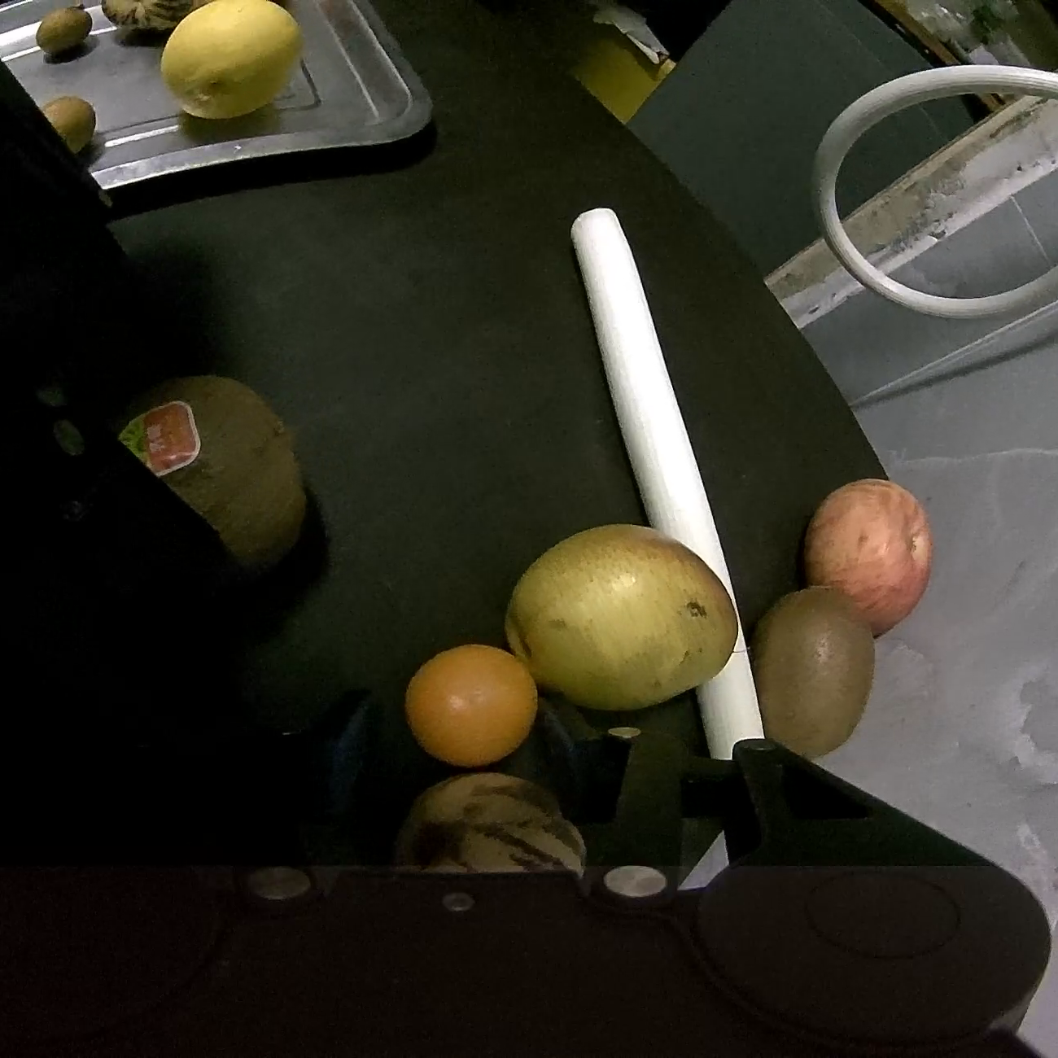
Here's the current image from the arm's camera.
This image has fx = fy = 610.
If someone who confuses left with right were asked to point at the object on the right here, which would they point at, the pink apple near (869, 554) or the white leek stalk near (655, 455)?
A. the white leek stalk B. the pink apple
-> A.
From the viewpoint of someone standing in front of the camera but facing toward the lens, on which side, right or left, does the white leek stalk near (655, 455) sit relative to the striped brown fruit near (492, 823)?
A. right B. left
-> B.
Would 'it's to the left of the striped brown fruit near (492, 823)' be a correct hint for locating the plain kiwi near (814, 666) in this photo?
A. no B. yes
-> A.
Which direction, left or right, would the yellow-green pear-like fruit near (622, 614) need to go to end up on the other side of the plain kiwi near (814, 666) as seen by the camera?
A. left B. right
-> B.
Using screen coordinates where y increases downward, is the dy needed to move a cursor from the white leek stalk near (655, 455) to the striped brown fruit near (492, 823) positive or negative?
A. negative B. positive
-> B.
Would someone who claims the pink apple near (869, 554) lies left of the image centre be mistaken?
A. no B. yes
-> B.
